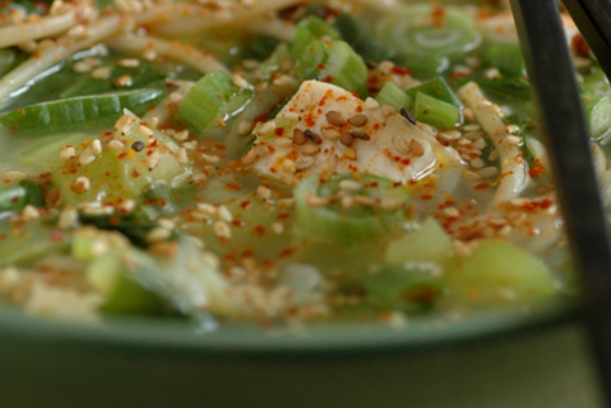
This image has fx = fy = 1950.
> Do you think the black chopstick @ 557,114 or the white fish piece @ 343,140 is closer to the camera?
The black chopstick.
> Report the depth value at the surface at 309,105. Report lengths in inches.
16.6 inches.
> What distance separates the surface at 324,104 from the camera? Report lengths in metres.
0.421 metres.
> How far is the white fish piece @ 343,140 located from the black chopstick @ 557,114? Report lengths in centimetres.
8.3 centimetres.
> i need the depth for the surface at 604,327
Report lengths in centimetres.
30.8 centimetres.
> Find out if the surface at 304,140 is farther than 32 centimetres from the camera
Yes.
